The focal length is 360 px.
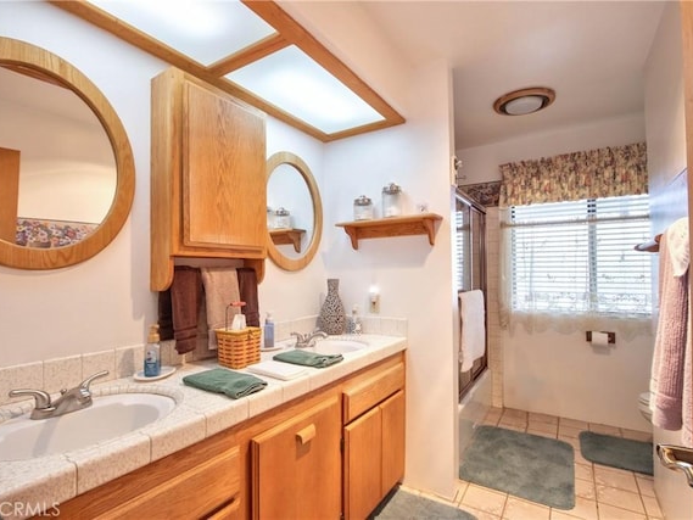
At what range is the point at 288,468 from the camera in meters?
1.29

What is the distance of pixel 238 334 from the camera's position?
1524 millimetres

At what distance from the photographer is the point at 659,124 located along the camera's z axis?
185cm

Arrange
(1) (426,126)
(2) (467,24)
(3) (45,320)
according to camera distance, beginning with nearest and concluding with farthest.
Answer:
(3) (45,320), (2) (467,24), (1) (426,126)

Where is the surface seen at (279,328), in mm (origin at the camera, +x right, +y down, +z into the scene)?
(-401, 405, 2107)

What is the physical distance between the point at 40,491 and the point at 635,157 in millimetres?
3724

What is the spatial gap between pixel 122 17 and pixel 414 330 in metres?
2.03

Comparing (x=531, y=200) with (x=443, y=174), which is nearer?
(x=443, y=174)

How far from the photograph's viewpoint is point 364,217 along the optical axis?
228 cm

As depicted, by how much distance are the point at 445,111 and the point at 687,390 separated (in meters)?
1.66

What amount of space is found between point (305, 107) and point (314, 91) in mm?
186

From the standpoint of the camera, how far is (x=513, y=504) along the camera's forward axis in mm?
1987

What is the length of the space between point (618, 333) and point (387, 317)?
79.1 inches

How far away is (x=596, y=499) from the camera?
205cm

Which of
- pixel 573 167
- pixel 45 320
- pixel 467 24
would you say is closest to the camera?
pixel 45 320

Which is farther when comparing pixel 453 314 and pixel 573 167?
pixel 573 167

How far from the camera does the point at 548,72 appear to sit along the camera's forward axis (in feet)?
7.36

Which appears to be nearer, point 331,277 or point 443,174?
point 443,174

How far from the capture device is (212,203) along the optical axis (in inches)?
59.0

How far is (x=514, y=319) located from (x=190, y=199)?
9.58 feet

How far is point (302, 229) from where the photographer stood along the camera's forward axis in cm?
234

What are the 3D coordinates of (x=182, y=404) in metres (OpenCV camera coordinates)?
(-0.51, 0.45, 1.08)

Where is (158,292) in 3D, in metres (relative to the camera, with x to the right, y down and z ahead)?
(-0.79, 0.14, 1.48)
